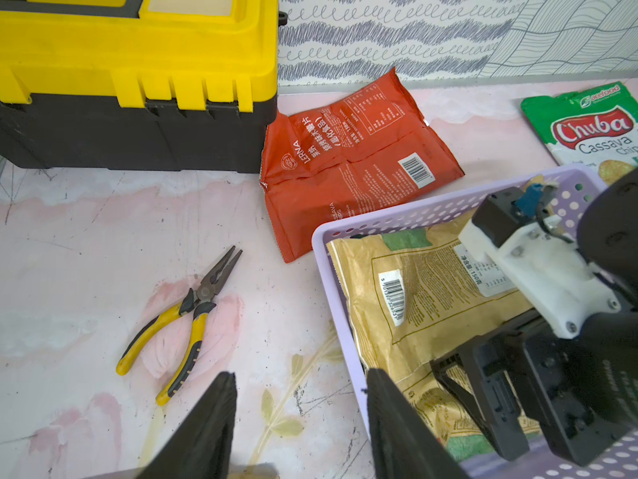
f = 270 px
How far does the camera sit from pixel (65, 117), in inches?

Maybe 9.5 in.

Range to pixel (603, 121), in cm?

Close to 48.0 cm.

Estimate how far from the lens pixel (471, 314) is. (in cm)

28.0 cm or so.

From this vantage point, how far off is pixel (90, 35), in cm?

The depth is 19.8 cm.

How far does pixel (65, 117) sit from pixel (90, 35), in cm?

Roughly 8.8 cm.

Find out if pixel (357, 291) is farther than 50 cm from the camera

No.

